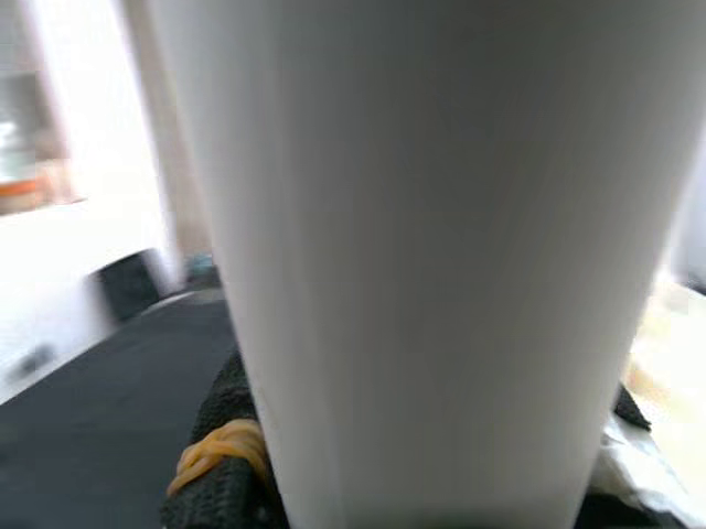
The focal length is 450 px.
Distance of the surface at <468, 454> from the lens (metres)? 0.057
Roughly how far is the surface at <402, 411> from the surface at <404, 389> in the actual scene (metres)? 0.004
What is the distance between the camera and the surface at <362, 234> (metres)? 0.046
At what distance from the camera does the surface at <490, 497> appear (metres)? 0.061
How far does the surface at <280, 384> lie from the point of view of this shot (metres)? 0.060
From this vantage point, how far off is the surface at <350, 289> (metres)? 0.049
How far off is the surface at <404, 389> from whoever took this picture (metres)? 0.053
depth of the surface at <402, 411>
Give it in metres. 0.054
